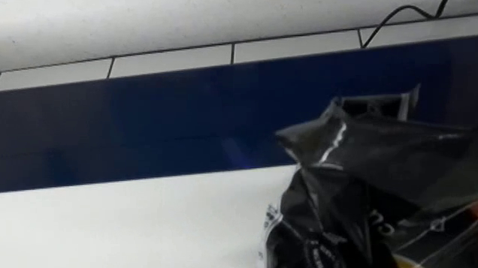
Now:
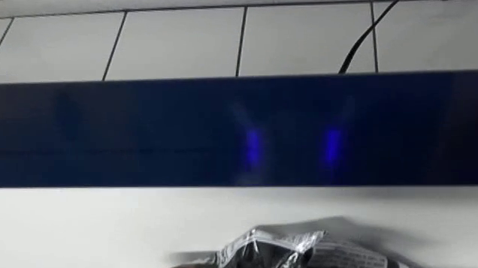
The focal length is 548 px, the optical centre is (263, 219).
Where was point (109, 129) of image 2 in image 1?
[94, 126]
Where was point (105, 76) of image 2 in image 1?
hidden
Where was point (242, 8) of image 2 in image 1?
[229, 45]
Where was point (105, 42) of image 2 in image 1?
hidden
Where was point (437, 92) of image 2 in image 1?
[455, 57]
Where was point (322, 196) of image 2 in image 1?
hidden
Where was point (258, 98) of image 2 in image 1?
[257, 81]
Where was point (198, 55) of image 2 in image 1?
hidden
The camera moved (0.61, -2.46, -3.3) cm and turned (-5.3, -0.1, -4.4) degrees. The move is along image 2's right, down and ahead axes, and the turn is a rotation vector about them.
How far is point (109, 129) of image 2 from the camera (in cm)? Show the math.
In image 1: (94, 126)
Lens distortion: small
Without the rotation = (94, 126) rotated by (5.3, 0.1, 4.4) degrees = (101, 60)
Shift in y = 60 − 129 = -69 px
Pixels from centre = 60 − 219 = -159 px
Depth = (focal length × move down − pixels from centre × move ahead) ÷ shift = (548 × (-2.46) − (-159) × (-3.3)) ÷ (-69) = (-1348.08 − 524.7) ÷ (-69) = -1872.78 ÷ (-69) = 27.1 cm
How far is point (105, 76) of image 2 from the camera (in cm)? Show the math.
In image 1: hidden, so can't triangulate
Depth ≈ 83.5 cm
